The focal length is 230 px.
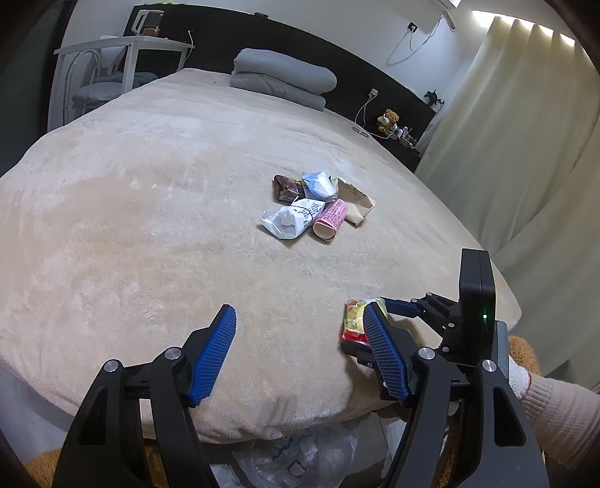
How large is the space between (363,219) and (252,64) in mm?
1310

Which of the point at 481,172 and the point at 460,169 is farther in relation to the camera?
the point at 460,169

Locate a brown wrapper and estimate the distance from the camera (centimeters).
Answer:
(287, 187), 32.1 centimeters

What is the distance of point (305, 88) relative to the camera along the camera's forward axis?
122.5 cm

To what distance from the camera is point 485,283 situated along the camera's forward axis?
0.12 metres

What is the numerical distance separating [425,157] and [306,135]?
5.752ft

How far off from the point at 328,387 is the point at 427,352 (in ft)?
0.48

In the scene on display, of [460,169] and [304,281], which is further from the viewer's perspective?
[460,169]

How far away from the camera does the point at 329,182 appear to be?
0.33 m

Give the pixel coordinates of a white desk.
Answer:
(129, 70)

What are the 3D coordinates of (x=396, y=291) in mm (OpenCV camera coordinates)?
(139, 59, 314)

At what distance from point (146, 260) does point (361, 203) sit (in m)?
0.31

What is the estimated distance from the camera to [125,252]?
174mm

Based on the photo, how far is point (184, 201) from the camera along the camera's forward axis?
25.2cm

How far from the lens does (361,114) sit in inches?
71.03

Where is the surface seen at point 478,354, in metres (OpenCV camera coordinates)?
(0.137, 0.080, 0.127)

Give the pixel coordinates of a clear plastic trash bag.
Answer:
(300,458)

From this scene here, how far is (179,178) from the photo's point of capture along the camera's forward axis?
0.27 m

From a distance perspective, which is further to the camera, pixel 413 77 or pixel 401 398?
pixel 413 77

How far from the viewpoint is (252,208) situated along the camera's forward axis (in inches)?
11.77
